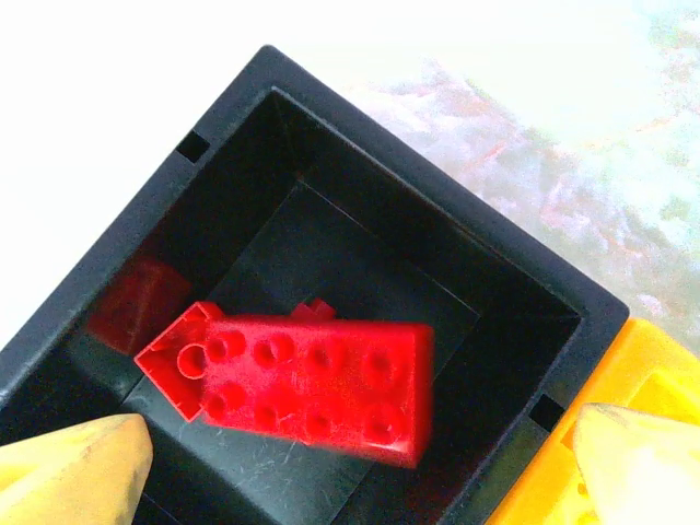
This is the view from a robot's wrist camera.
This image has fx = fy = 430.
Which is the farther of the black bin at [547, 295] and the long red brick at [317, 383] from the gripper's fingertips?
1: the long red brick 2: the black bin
2
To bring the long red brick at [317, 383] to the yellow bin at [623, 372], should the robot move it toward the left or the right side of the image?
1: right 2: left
1
